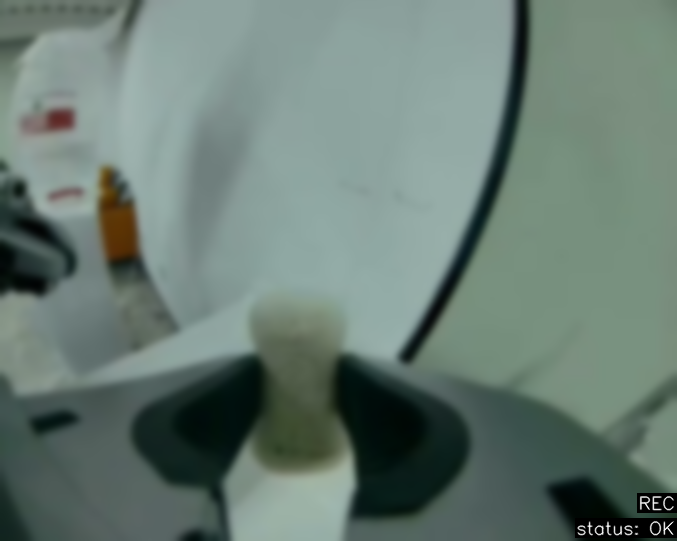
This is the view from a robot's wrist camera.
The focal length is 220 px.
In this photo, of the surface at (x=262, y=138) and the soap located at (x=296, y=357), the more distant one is the surface at (x=262, y=138).
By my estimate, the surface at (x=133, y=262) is 118 centimeters from the camera.
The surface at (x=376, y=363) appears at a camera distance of 10 centimeters.
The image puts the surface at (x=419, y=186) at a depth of 22 centimeters.
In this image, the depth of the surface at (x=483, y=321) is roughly 34 centimeters.
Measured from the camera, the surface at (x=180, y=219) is 59 centimeters away.
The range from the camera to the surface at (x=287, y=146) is 28 centimeters.
